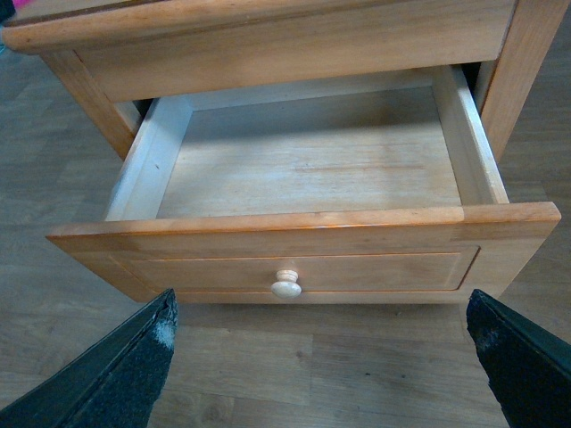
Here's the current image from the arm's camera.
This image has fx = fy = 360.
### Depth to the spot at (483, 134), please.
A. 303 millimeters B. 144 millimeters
A

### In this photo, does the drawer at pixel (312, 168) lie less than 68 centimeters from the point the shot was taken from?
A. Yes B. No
A

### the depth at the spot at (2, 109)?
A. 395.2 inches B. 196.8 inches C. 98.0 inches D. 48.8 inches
D

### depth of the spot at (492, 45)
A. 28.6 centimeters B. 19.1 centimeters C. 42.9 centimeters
A

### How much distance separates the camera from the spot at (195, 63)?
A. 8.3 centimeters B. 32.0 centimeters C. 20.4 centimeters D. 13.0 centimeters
B

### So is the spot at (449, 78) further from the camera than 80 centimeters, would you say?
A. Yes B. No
B

